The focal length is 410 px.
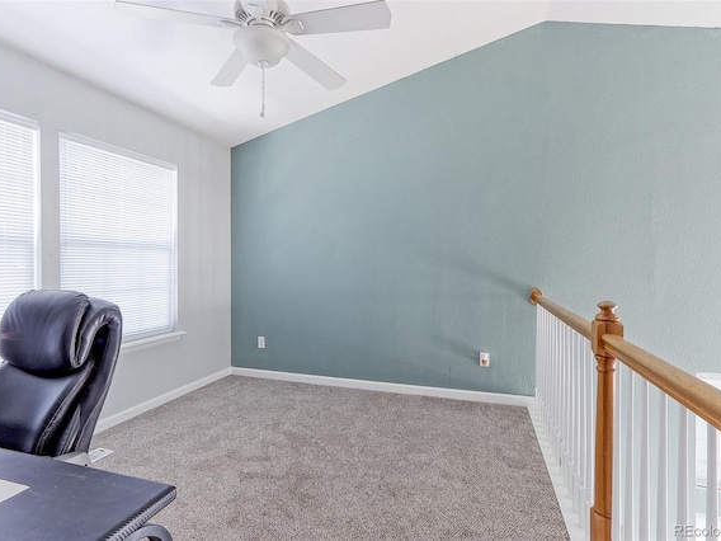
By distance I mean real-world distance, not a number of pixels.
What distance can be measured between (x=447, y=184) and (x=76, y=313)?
2906mm

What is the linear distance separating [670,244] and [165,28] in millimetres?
3719

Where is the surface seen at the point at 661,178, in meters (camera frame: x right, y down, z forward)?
(2.26, -0.69, 3.14)

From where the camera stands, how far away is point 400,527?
1.88 m

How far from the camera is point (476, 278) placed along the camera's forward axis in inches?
138

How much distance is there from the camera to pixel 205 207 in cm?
383

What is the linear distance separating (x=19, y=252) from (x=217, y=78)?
1.54 metres

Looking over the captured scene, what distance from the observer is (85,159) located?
8.96ft

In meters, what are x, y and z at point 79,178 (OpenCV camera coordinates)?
(-1.89, -0.62, 2.69)

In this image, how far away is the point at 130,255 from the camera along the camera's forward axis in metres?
3.10

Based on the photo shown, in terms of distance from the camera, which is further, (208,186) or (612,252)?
(208,186)

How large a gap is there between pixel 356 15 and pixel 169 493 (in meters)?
1.87

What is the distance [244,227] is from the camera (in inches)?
164

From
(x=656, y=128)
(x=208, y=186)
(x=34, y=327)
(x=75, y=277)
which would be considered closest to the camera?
(x=34, y=327)

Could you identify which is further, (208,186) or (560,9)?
(208,186)

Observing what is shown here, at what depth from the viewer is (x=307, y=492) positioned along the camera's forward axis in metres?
2.13

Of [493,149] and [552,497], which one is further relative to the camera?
[493,149]

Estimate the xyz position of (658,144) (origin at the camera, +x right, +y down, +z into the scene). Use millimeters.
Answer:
(2237, -952, 3144)

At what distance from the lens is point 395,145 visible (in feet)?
12.0

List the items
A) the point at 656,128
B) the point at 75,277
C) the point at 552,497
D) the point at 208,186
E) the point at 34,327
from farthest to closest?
the point at 208,186 → the point at 656,128 → the point at 75,277 → the point at 552,497 → the point at 34,327

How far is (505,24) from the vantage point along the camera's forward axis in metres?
3.20

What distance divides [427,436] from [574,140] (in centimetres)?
253

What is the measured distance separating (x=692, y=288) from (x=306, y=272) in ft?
10.2
